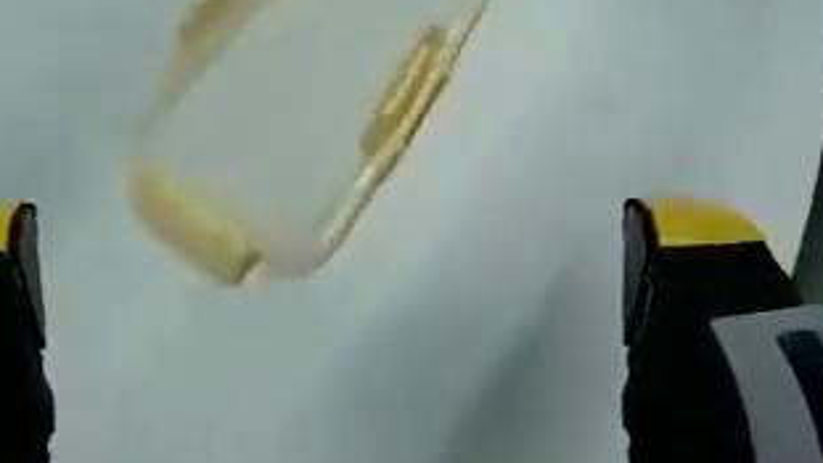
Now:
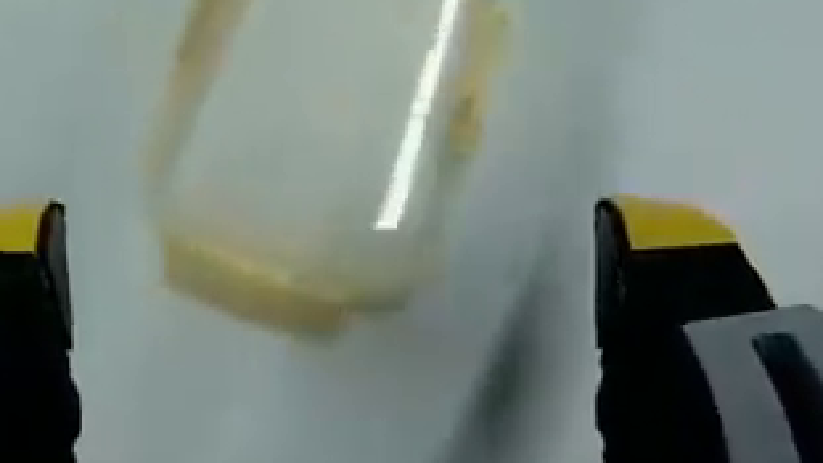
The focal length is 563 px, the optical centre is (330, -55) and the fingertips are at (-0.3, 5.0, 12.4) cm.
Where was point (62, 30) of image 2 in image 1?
[107, 5]
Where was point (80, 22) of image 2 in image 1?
[122, 1]
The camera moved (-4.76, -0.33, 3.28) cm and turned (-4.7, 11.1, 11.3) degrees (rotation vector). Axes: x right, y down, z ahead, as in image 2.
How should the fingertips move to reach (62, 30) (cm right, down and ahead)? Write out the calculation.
In image 1: (107, 5)
Lens distortion: too large to triangulate
Estimated depth ≈ 22.9 cm
Right of the camera ≈ -12.0 cm
Down from the camera ≈ 3.8 cm
Offset = (right, down, depth) − fingertips = (-12.0, 3.8, 22.9) − (-0.3, 5.0, 12.4) = (-11.7, -1.2, 10.5) cm
Between the fingers? no
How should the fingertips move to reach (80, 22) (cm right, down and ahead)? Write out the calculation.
In image 1: (122, 1)
Lens distortion: too large to triangulate
Estimated depth ≈ 23.0 cm
Right of the camera ≈ -11.0 cm
Down from the camera ≈ 3.4 cm
Offset = (right, down, depth) − fingertips = (-11.0, 3.4, 23.0) − (-0.3, 5.0, 12.4) = (-10.7, -1.6, 10.6) cm
Between the fingers? no
